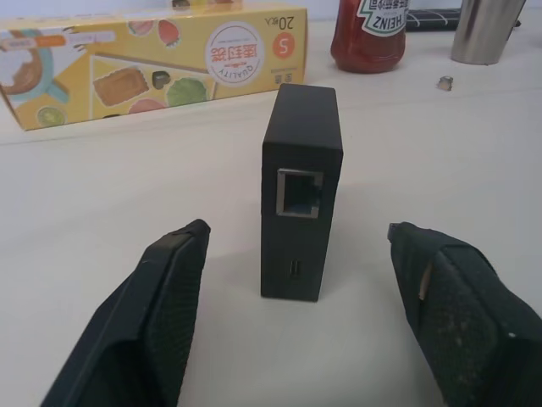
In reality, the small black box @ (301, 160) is 18 mm wide.
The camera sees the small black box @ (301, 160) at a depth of 80 mm.
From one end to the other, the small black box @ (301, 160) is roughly 73 mm.
